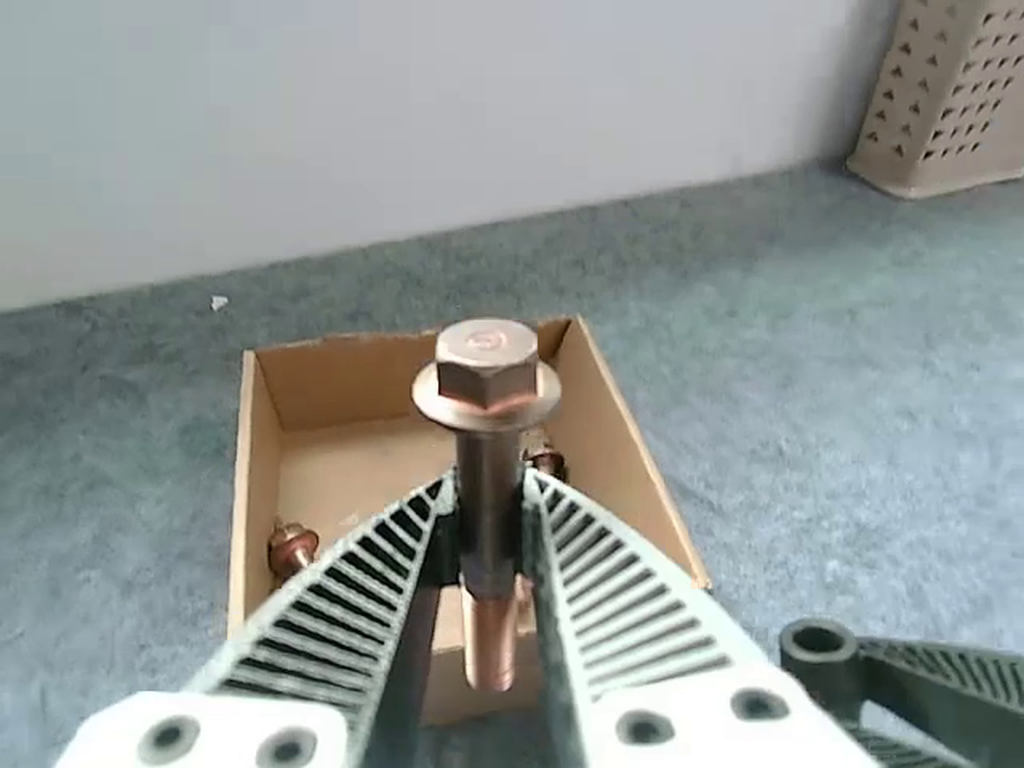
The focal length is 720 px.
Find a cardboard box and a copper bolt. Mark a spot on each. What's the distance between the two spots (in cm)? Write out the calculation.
Cardboard box: pixel (336, 444), depth ≈ 34.3 cm
Copper bolt: pixel (293, 544), depth ≈ 28.2 cm
Difference across the image ≈ 3.4 cm
Depth difference = 34.3 − 28.2 = 6.1 cm
Distance = √(difference across the image² + depth difference²) = √(3.4² + 6.1²) = 7.0 cm
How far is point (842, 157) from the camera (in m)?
0.61
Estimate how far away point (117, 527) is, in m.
0.31
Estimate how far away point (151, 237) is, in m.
0.42
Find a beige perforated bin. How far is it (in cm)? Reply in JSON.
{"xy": [944, 124], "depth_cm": 52.6}
